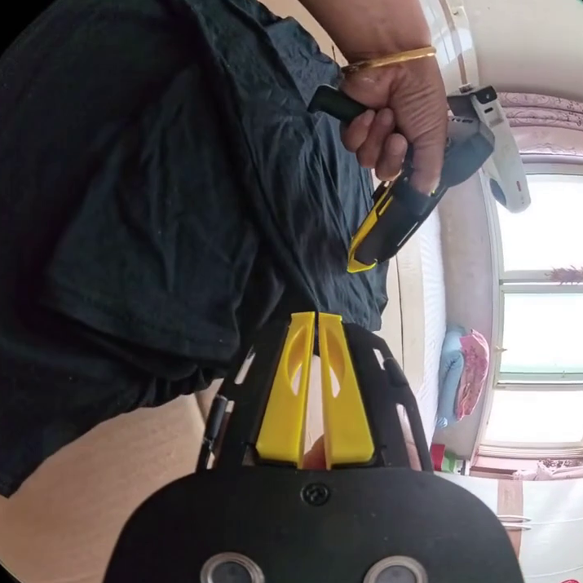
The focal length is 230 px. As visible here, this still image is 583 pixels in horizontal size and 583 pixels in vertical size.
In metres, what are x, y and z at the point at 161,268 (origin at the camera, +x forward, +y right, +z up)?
(0.149, -0.092, 0.018)

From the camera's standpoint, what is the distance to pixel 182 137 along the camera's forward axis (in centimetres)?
15.9

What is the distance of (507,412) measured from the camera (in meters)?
1.840

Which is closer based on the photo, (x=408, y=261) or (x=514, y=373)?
(x=408, y=261)

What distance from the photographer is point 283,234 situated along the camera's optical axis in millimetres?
237

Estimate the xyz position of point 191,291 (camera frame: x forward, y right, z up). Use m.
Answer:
(0.164, -0.075, 0.001)

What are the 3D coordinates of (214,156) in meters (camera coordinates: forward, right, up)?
(0.184, -0.070, 0.121)

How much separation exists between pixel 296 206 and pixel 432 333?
1302mm

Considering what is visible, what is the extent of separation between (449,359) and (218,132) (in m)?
2.032

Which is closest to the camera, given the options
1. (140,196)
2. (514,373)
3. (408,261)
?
(140,196)

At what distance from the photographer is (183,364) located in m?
0.139

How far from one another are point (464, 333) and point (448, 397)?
2.043ft

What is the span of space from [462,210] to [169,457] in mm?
2702

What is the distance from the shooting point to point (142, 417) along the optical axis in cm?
13.3

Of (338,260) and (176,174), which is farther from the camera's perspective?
(338,260)

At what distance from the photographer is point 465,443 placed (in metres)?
1.971

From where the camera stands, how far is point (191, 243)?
0.553 ft

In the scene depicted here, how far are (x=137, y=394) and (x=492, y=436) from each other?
3824mm

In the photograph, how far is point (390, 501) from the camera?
1.40 inches

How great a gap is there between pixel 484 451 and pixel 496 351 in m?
1.589

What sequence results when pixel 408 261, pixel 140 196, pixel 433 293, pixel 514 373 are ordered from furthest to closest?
pixel 514 373
pixel 433 293
pixel 408 261
pixel 140 196

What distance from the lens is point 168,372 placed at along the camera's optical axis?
132 millimetres

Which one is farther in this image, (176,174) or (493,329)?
(493,329)
